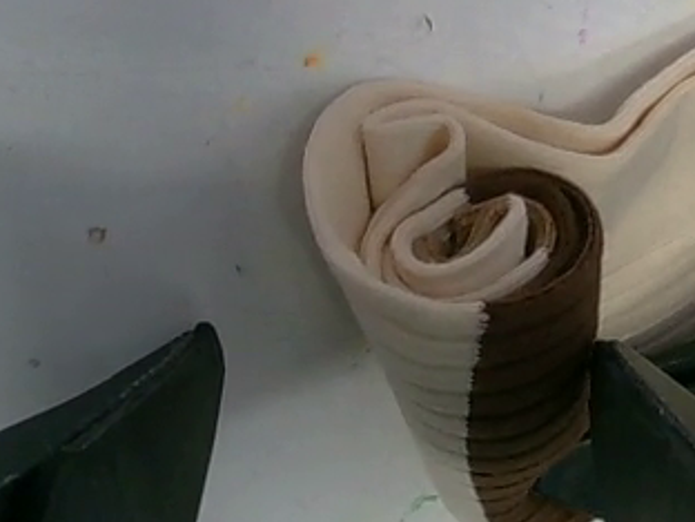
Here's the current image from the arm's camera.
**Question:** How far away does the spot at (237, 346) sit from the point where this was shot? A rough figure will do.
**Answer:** 6 inches

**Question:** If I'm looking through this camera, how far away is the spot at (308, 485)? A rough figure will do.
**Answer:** 7 inches

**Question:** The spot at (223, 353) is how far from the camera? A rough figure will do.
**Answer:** 6 inches

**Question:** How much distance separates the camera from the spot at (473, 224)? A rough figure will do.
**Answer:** 6 inches

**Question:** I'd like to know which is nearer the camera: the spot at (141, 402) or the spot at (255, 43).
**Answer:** The spot at (141, 402)

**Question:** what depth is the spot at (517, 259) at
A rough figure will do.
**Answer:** 6 inches

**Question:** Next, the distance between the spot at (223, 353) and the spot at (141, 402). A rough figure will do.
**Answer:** 2 inches

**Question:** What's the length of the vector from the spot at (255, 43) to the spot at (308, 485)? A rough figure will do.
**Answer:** 4 inches

